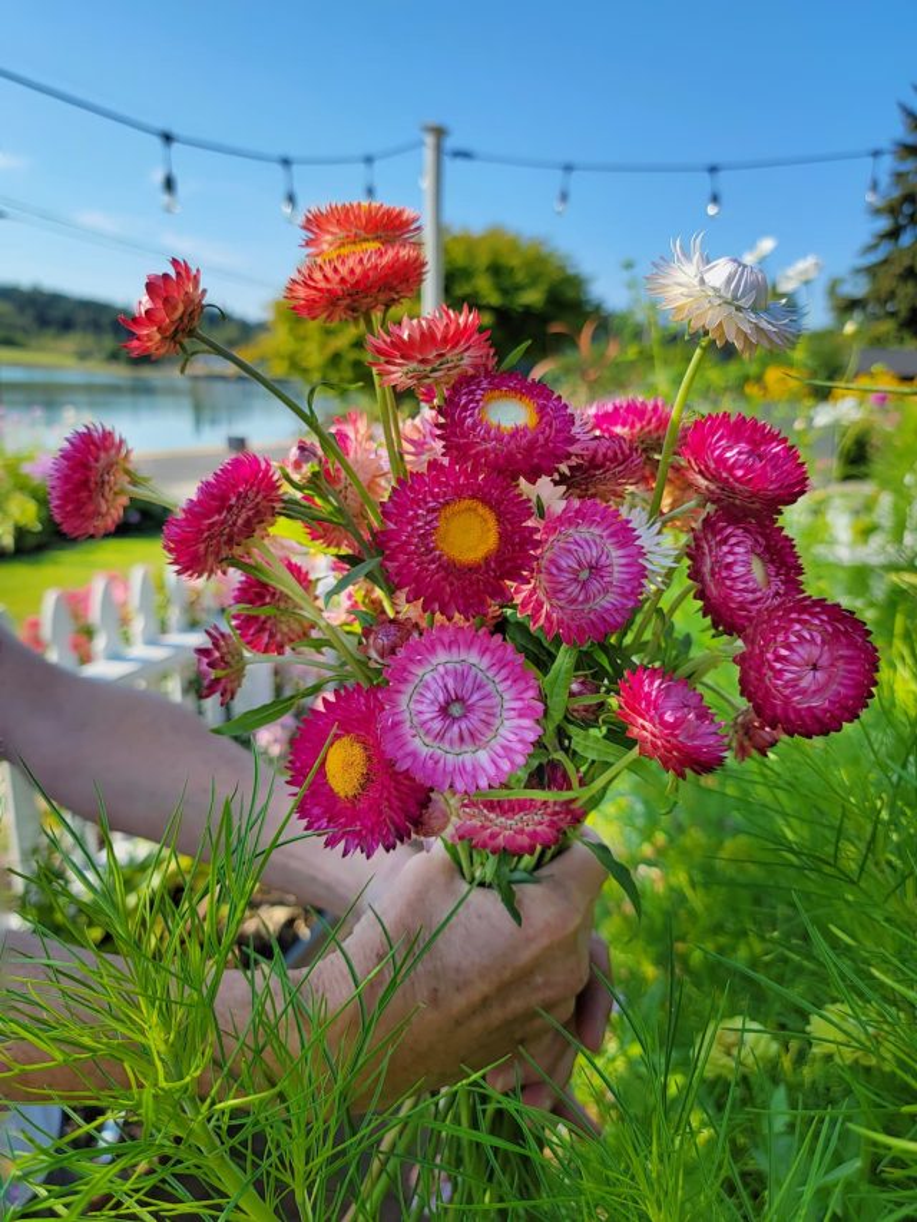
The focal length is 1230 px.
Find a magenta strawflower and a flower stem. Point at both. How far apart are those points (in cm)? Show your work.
Magenta strawflower: at (460, 709), depth ~ 41.6 cm
Flower stem: at (677, 424), depth ~ 45.4 cm
Difference in the image plane ~ 13.0 cm
Depth difference = 45.4 - 41.6 = 3.8 cm
Straight-line distance = sqrt(difference in the image plane**2 + depth difference**2) = sqrt(13.0**2 + 3.8**2) = 13.5 cm
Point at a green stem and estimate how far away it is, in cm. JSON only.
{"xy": [300, 416], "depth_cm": 45.5}
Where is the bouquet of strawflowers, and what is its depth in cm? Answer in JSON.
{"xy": [492, 565], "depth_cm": 41.9}
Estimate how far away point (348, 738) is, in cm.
43.7
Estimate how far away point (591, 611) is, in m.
0.422
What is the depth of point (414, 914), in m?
0.487
